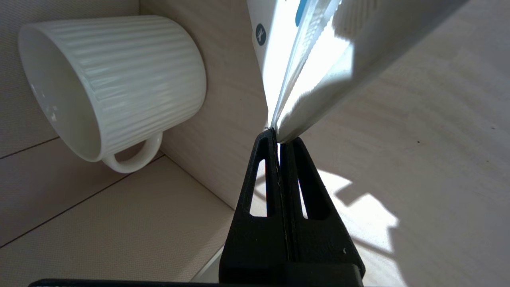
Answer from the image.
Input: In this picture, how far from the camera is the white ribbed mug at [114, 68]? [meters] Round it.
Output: 0.15 meters
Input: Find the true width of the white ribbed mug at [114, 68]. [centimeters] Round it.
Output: 12 centimeters
